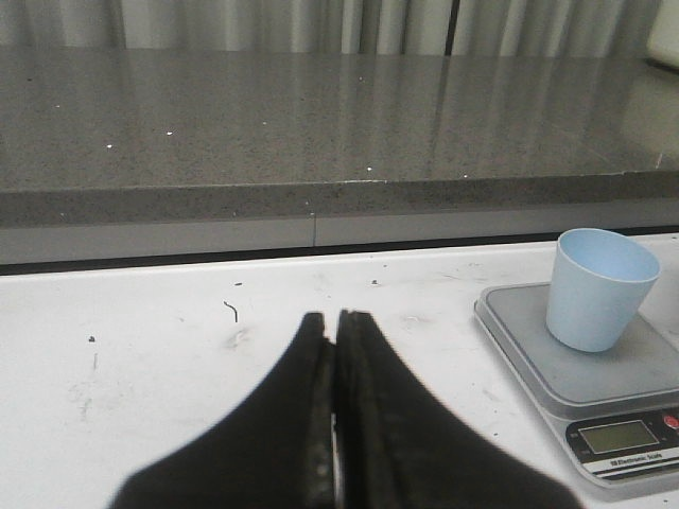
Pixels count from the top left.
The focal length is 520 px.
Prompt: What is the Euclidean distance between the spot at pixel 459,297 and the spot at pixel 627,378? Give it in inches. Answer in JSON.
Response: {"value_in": 7.0}

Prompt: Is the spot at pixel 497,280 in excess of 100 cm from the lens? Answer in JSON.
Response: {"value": false}

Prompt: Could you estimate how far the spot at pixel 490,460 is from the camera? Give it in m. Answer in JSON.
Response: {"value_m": 0.066}

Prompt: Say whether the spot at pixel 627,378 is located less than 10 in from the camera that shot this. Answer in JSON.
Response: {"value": false}

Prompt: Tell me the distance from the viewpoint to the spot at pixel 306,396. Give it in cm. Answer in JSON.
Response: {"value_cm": 8.3}

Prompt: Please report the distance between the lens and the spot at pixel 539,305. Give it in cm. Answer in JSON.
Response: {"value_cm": 48.2}

